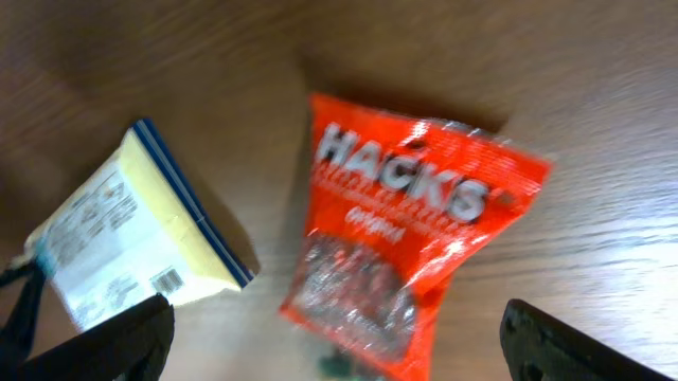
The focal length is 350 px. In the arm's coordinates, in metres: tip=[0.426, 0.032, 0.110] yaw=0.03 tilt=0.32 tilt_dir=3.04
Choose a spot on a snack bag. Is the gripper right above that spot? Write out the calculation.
Snack bag: pixel (422, 188)
Spot straight below the gripper: (391, 198)
Error right in the picture ~ 0.014 m
Error up in the picture ~ 0.006 m
Picture right, in the arm's axes = (cos(yaw), sin(yaw)) = (cos(0.03), sin(0.03)) = (1.000, 0.030)
Picture up, in the arm's axes = (-sin(yaw), cos(yaw)) = (-0.030, 1.000)
Move = error right * picture right + error up * picture up = 0.014 * (1.000, 0.030) + 0.006 * (-0.030, 1.000) = (0.014, 0.006) m
Goal = tip + move = (0.426, 0.032) + (0.014, 0.006) = (0.440, 0.038) m
Length of the move = sqrt(0.014**2 + 0.006**2) = 0.015 m
Lined up (within 0.02 m)? 0.015 < 0.02, so yes
